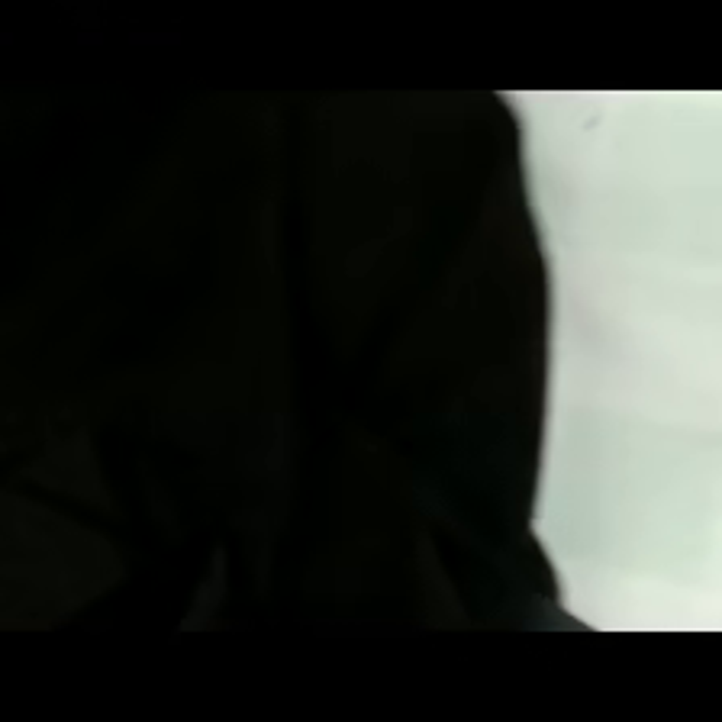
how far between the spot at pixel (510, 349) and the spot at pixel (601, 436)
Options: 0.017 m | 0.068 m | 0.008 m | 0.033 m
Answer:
0.033 m
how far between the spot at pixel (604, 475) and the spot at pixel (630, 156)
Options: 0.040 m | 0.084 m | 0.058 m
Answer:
0.084 m
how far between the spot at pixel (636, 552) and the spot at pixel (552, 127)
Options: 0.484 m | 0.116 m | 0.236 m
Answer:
0.116 m
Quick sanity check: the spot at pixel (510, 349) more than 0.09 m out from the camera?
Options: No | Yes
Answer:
Yes
